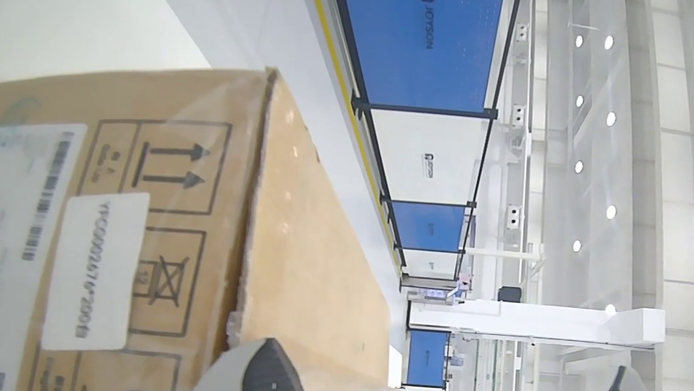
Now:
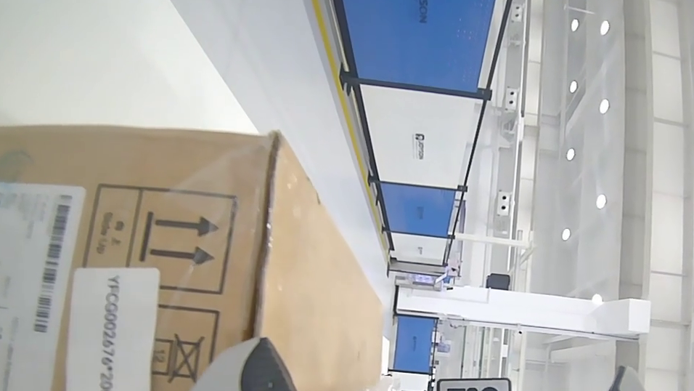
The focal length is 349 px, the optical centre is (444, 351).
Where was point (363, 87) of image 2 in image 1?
[373, 112]
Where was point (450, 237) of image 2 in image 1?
[461, 252]
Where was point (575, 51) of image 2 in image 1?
[580, 67]
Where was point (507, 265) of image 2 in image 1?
[518, 278]
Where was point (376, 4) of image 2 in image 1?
[384, 33]
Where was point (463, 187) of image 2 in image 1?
[472, 203]
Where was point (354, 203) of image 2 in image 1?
[367, 221]
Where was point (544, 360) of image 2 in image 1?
[558, 372]
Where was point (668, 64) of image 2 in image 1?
[673, 75]
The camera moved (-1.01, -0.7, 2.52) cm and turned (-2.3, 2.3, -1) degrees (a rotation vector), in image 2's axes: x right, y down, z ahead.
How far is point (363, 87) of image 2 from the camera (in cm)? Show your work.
Same point in image 1: (373, 112)
Lens distortion: too large to triangulate
Estimated depth ≈ 260.9 cm
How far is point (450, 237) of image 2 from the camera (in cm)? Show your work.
Same point in image 1: (461, 252)
Lens distortion: small
With the camera's turn undone = (461, 252) rotated by (2.3, -2.3, 1) degrees = (449, 237)
Parallax in x = 449 − 450 = -1 px, too small to triangulate
Estimated depth ≈ 511.0 cm
